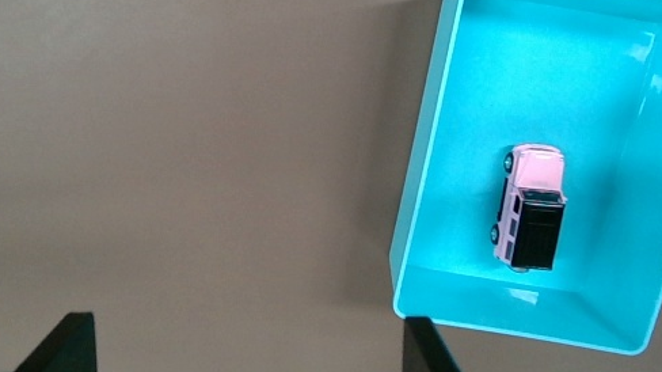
Suppose the left side of the image were blacked out. Would the pink jeep toy seen at (525,232) be hidden? no
If the pink jeep toy seen at (525,232) were knocked straight sideways toward the farther of the photo's left and right edges, which edge would it head for, right or left? left
